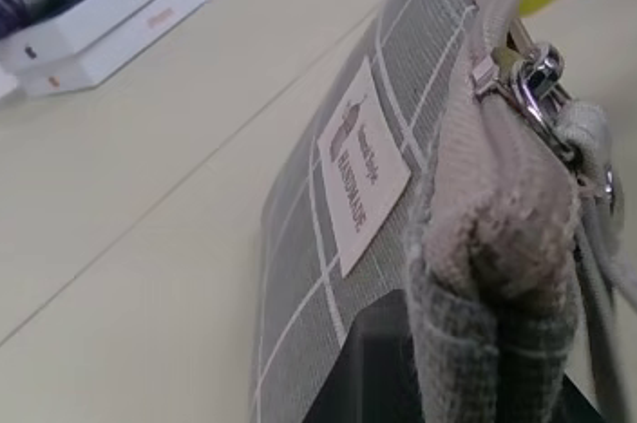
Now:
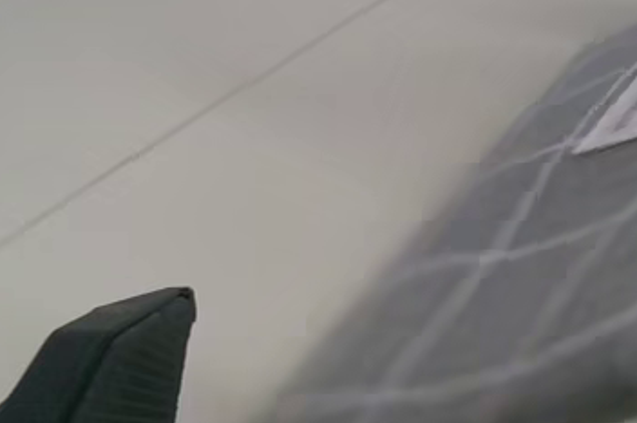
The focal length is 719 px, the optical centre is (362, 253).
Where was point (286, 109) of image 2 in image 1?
[158, 258]
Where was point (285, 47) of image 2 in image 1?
[163, 189]
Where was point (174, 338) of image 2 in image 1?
on the gripper
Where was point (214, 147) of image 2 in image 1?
[86, 315]
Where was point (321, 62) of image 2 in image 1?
[195, 198]
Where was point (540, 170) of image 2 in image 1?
[325, 315]
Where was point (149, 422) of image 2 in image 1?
on the gripper
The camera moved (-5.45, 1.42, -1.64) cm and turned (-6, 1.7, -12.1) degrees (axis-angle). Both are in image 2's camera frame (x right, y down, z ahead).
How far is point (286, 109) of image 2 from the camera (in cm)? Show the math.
Same point in image 1: (158, 258)
Lens distortion: small
Without the rotation = (158, 258) rotated by (6, -1.7, 12.1) degrees = (145, 137)
Shift in x = 145 - 286 = -141 px
Pixels from centre = 145 - 362 = -217 px
Depth = (focal length · move right - pixels from centre · move ahead) / shift = (719 · (-5.45) - (-217) · (-1.64)) / (-141) = (-3918.55 - 355.88) / (-141) = -4274.43 / (-141) = 30.3 cm
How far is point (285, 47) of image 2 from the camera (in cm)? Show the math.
Same point in image 1: (163, 189)
Lens distortion: small
Without the rotation = (163, 189) rotated by (6, -1.7, 12.1) degrees = (163, 68)
Shift in x = 163 - 285 = -122 px
Pixels from centre = 163 - 362 = -199 px
Depth = (focal length · move right - pixels from centre · move ahead) / shift = (719 · (-5.45) - (-199) · (-1.64)) / (-122) = (-3918.55 - 326.36) / (-122) = -4244.91 / (-122) = 34.8 cm
